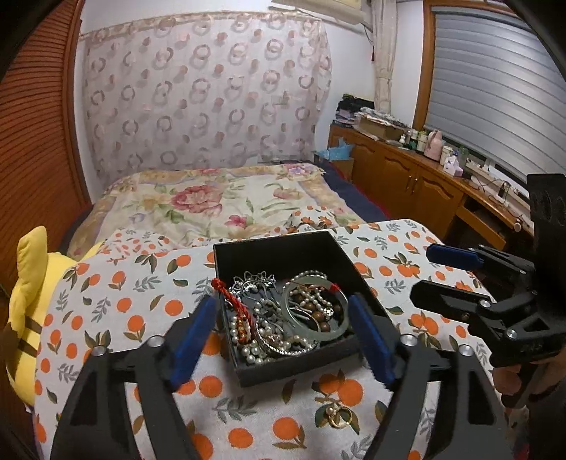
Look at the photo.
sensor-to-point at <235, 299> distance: 0.16 m
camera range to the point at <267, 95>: 1.63 m
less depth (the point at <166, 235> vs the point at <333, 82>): the point at <166, 235>
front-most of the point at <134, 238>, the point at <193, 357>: the point at <193, 357>
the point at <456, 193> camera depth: 0.97 m
